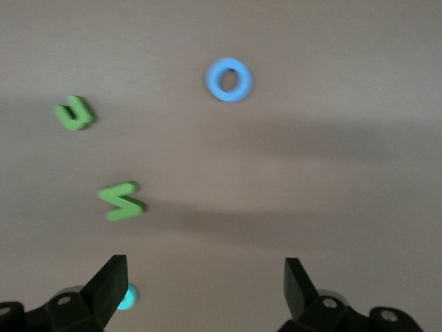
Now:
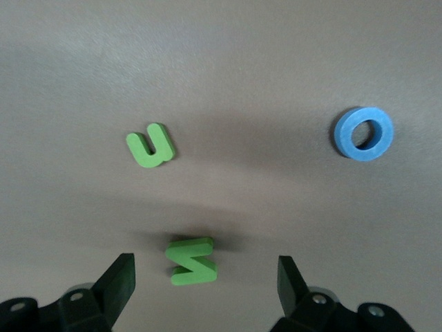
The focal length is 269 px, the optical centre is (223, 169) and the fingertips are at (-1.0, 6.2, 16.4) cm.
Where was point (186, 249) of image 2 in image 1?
[112, 189]
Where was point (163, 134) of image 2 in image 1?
[82, 104]
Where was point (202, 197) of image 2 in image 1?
[119, 148]
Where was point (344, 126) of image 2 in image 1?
[212, 75]
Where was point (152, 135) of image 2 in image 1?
[73, 106]
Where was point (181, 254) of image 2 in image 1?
[110, 194]
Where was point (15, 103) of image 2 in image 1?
out of view
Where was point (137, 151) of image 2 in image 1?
[61, 117]
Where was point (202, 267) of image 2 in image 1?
[129, 203]
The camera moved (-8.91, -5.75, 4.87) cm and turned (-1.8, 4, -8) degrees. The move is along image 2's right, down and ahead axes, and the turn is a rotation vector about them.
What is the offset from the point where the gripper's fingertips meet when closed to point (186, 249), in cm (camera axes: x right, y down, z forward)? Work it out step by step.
Same point in image 1: (112, 189)
Lens distortion: small
With the camera's turn undone = (112, 189) rotated by (1.8, -4, 8) degrees = (88, 164)
Disparity in x = 88 − 186 = -98 px
Pixels from centre = 88 − 223 = -135 px
Depth = (focal length × move right − pixels from centre × move ahead) / disparity = (269 × (-8.91) − (-135) × 4.87) / (-98) = (-2396.79 − (-657.45)) / (-98) = -1739.34 / (-98) = 17.7 cm
Right of the camera = (x − centre x) × depth / focal length = (186 − 223) × 17.7 / 269 = -2.4 cm
Down from the camera = (y − centre y) × depth / focal length = (249 − 169) × 17.7 / 269 = 5.3 cm
Offset = (right, down, depth) − fingertips = (-2.4, 5.3, 17.7) − (-1.0, 6.2, 16.4) = (-1.4, -0.9, 1.3) cm
Between the fingers? maybe
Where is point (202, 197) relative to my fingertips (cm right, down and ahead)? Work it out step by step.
Same point in image 1: (119, 148)
Lens distortion: small
With the camera's turn undone = (119, 148) rotated by (1.8, -4, 8) degrees = (101, 123)
Disparity in x = 101 − 202 = -101 px
Pixels from centre = 101 − 223 = -122 px
Depth = (focal length × move right − pixels from centre × move ahead) / disparity = (269 × (-8.91) − (-122) × 4.87) / (-101) = (-2396.79 − (-594.14)) / (-101) = -1802.65 / (-101) = 17.8 cm
Right of the camera = (x − centre x) × depth / focal length = (202 − 223) × 17.8 / 269 = -1.4 cm
Down from the camera = (y − centre y) × depth / focal length = (197 − 169) × 17.8 / 269 = 1.9 cm
Offset = (right, down, depth) − fingertips = (-1.4, 1.9, 17.8) − (-1.0, 6.2, 16.4) = (-0.4, -4.3, 1.4) cm
Between the fingers? no
